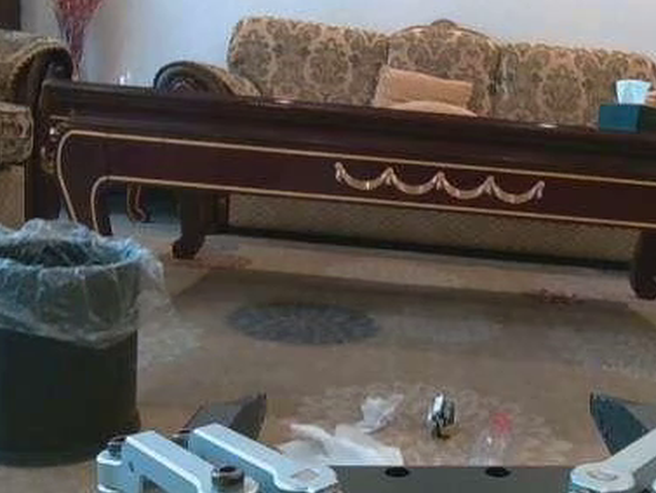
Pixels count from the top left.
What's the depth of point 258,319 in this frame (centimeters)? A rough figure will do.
Estimated at 165 centimeters.
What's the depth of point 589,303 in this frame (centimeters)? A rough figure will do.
Estimated at 204 centimeters.
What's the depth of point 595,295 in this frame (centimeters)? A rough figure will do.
Estimated at 216 centimeters.
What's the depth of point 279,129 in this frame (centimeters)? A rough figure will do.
Estimated at 149 centimeters.
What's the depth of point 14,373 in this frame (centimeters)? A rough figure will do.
Estimated at 90 centimeters.
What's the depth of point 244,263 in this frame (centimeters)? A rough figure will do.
Estimated at 229 centimeters.
